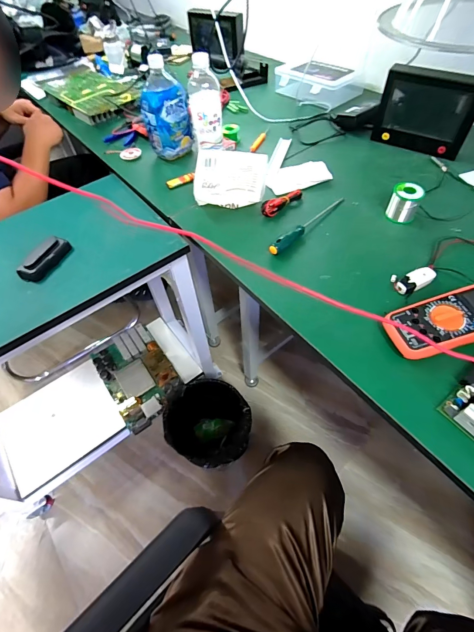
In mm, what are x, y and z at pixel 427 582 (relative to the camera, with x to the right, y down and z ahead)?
(528, 738, 906)

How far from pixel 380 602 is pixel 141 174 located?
1294mm

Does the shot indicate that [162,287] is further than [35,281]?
Yes

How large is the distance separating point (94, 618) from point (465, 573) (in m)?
1.015

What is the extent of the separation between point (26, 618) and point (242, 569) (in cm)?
87.4

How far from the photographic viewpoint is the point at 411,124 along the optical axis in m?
0.866

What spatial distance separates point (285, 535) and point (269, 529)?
0.026 metres

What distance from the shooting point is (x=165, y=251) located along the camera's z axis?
2.154 ft

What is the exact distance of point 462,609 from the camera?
867 mm

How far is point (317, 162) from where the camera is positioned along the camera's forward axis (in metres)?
0.761

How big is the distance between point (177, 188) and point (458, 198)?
58.7 centimetres

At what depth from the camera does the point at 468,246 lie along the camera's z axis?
0.601 meters

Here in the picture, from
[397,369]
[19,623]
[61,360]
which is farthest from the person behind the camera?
[61,360]

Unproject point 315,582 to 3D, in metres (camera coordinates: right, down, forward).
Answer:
(0.122, 0.414, 0.507)

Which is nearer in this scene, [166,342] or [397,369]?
[397,369]

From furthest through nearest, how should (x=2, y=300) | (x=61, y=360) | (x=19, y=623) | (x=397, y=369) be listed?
(x=61, y=360) → (x=19, y=623) → (x=2, y=300) → (x=397, y=369)

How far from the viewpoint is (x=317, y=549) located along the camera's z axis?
1.742 ft

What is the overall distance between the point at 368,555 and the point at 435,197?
977mm

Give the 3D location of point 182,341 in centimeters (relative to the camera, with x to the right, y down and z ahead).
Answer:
(-20.2, 9.5, 121.3)

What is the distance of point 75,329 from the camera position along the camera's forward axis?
137.9cm

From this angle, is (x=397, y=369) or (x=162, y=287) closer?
(x=397, y=369)

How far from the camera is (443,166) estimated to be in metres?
0.737

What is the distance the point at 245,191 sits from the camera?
2.156 feet
